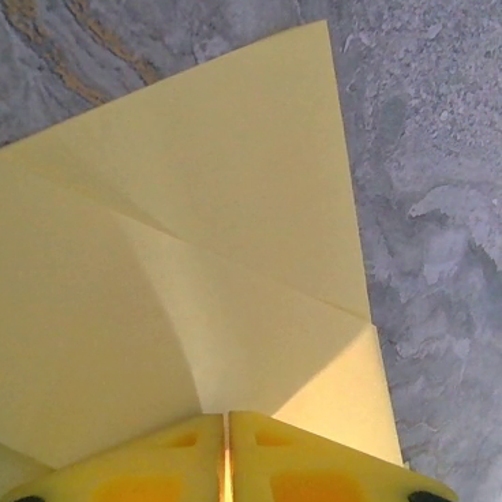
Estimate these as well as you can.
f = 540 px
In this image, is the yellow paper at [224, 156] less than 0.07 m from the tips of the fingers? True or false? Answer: True.
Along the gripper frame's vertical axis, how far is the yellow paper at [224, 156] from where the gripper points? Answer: 0.048 m up.
